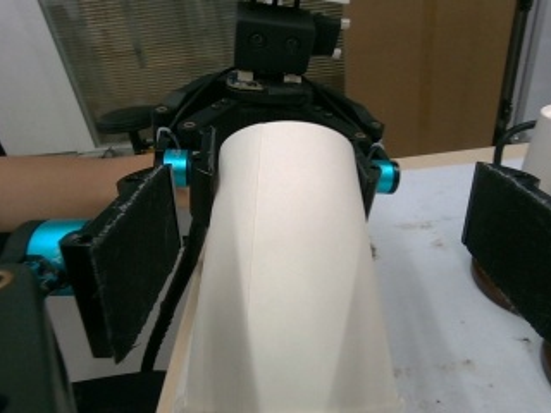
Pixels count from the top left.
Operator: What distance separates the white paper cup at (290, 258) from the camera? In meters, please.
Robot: 0.107 meters
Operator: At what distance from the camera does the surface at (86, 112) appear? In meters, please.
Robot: 2.677 meters
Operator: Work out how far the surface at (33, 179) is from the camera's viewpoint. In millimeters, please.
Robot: 360 millimeters
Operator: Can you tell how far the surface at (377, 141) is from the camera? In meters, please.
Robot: 0.193 meters
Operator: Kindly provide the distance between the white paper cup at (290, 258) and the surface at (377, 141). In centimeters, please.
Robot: 11.0 centimeters
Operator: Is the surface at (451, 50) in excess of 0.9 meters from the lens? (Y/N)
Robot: Y
